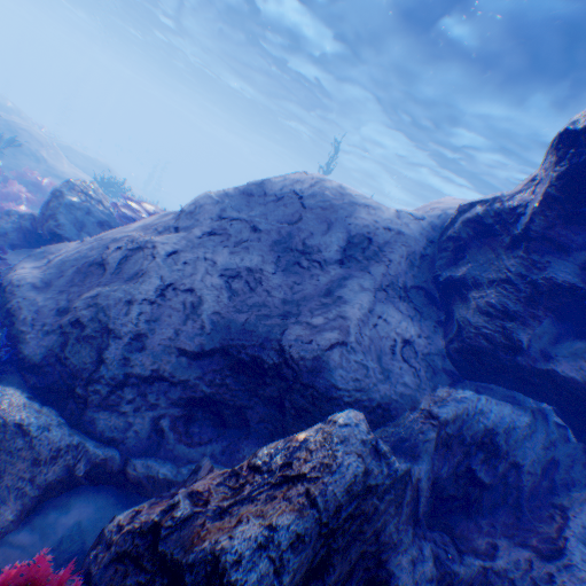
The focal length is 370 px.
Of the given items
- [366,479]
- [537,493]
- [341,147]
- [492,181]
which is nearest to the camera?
[366,479]

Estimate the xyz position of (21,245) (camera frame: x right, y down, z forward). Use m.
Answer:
(-5.55, -0.96, 7.05)

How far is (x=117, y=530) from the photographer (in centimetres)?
273

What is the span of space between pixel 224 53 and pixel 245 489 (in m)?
27.6

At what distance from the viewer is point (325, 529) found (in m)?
2.49

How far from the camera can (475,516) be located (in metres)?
3.99

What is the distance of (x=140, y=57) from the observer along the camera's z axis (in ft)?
131

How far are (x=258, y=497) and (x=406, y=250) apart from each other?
3.70 meters

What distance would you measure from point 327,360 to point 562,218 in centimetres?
295

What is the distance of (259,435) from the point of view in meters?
4.57

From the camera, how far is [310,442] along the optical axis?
2865 millimetres

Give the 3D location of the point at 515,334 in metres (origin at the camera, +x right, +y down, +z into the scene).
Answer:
(2.42, 0.45, 4.24)

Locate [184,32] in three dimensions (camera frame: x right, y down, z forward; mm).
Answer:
(-7478, -17671, 24201)

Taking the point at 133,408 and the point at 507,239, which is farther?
the point at 507,239

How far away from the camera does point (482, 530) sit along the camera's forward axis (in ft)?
12.7

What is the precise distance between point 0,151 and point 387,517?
16.1 meters

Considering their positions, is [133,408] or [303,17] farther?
[303,17]

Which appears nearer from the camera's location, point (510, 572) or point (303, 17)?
point (510, 572)

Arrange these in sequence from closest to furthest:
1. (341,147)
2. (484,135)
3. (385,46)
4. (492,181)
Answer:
(385,46)
(484,135)
(492,181)
(341,147)

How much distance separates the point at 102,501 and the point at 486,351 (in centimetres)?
452

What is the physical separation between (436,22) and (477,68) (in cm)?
212

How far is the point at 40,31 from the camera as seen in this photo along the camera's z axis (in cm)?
6954

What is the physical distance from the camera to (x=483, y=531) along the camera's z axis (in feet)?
12.6
